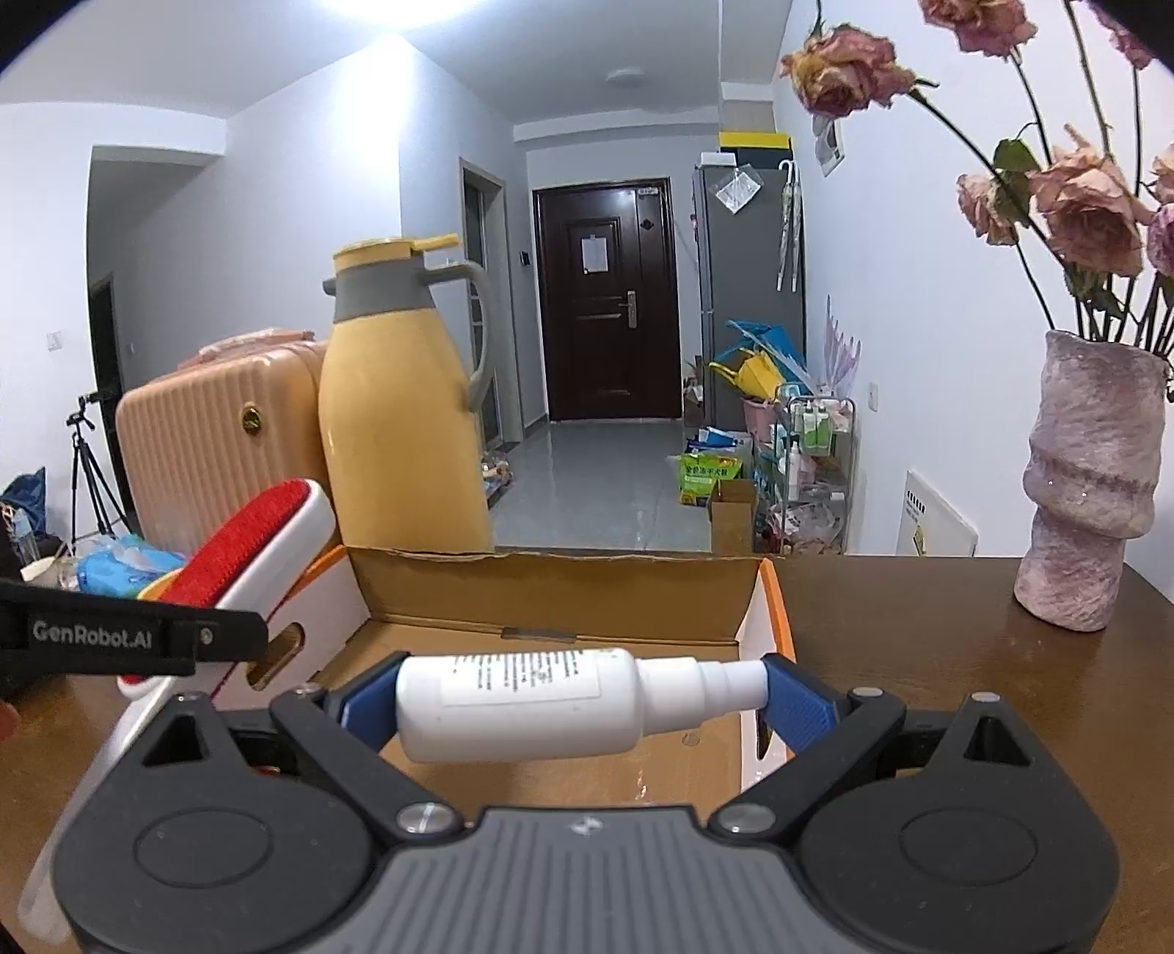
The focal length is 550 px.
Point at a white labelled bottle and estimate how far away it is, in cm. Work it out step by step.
Position in the image: (572, 704)
Edges: (579, 650), (583, 756)
Apparent size = sqrt((583 - 579)^2 + (756 - 650)^2) = 106 px
Physical size: about 2.4 cm
Depth = focal length * physical size / apparent size = 550 * 2.4 / 106 = 12.5 cm
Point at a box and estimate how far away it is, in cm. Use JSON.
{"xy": [731, 501], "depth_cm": 204.6}
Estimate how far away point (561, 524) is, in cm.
275.8
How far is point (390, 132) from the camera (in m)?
2.113
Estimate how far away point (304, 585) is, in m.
0.364
